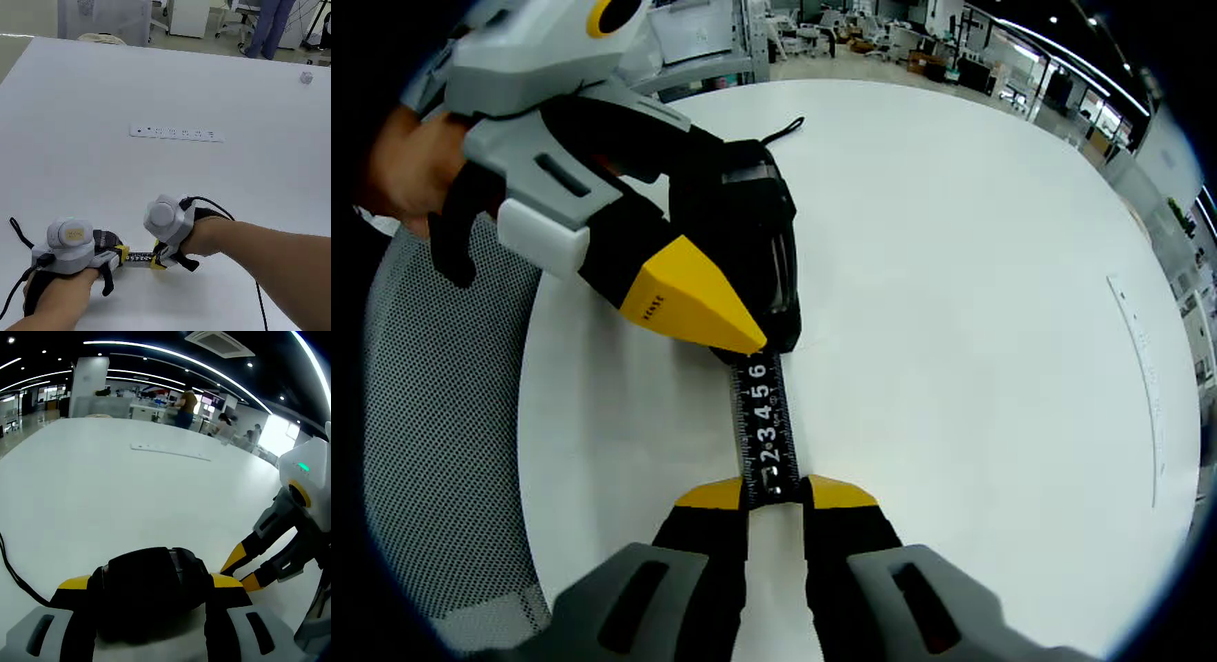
- Which of the two, the surface at (572, 318) or the blade at (765, 420), is further from the camera?
- The surface at (572, 318).
- depth from camera for the surface at (586, 172)
Give it in metres.
- 0.068 metres.
- What's the depth of the surface at (917, 145) in this frame? Give it in metres.
- 0.232 metres.
- How far into the scene is the black tape measure case at (740, 229), counting from the camera? Give it in metres.
- 0.092 metres.
- the surface at (812, 383) vs the surface at (835, 146), which is further away
- The surface at (835, 146).
- Please report the distance between the lens and the surface at (630, 373). Give it in metres.
- 0.150 metres.
- Estimate the camera's range to the surface at (831, 474). Give it in metres.
- 0.125 metres.
